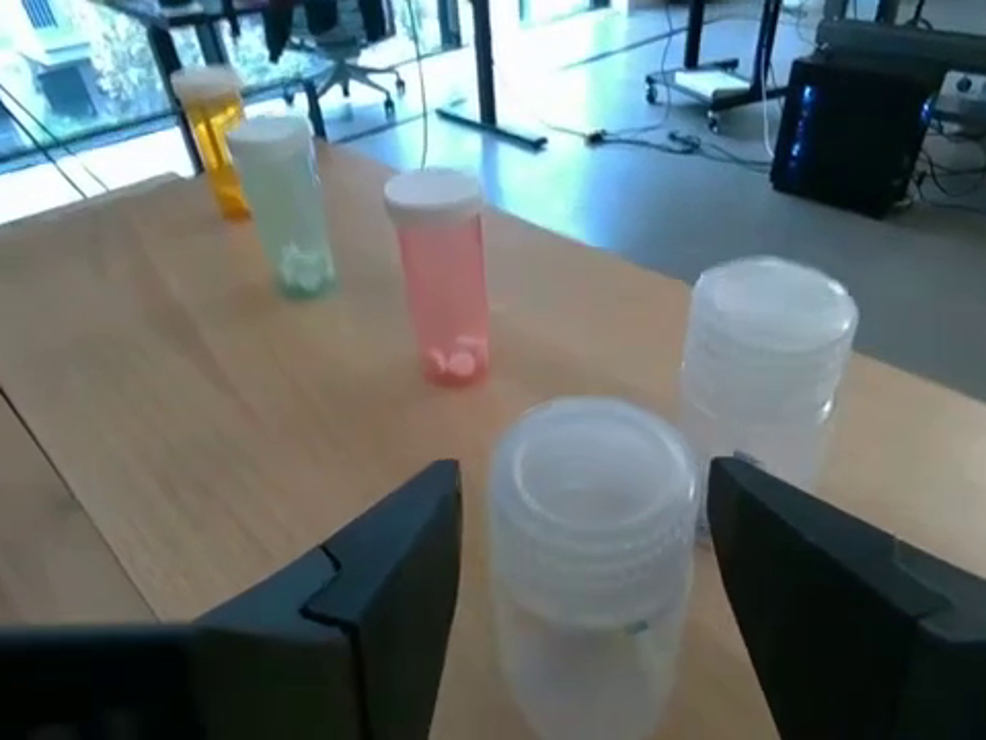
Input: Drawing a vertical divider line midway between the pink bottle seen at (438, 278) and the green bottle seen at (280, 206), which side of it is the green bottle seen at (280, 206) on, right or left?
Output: left
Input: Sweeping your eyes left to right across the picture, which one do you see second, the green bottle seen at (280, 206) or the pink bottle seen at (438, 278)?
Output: the pink bottle
